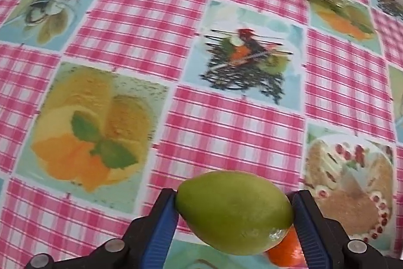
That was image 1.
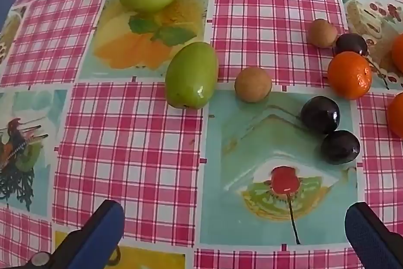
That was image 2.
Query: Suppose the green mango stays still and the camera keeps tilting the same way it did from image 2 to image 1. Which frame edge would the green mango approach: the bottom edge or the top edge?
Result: the bottom edge
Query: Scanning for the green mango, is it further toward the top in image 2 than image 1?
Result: yes
